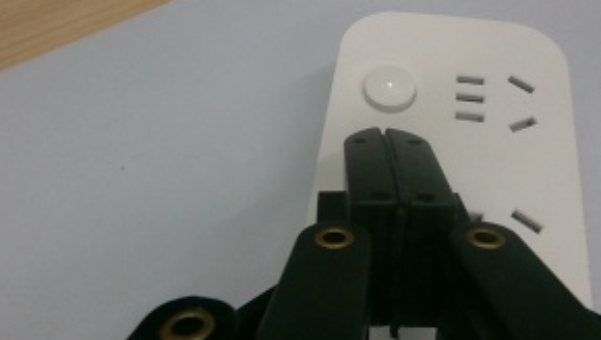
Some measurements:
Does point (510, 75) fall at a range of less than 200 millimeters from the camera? Yes.
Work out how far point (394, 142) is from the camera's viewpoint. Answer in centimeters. 10.0 centimeters.
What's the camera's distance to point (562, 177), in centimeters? 10.8 centimeters.
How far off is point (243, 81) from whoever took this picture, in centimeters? 17.3 centimeters.
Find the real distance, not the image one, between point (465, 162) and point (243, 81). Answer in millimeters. 93 millimeters.
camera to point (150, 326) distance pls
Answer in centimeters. 6.1 centimeters.
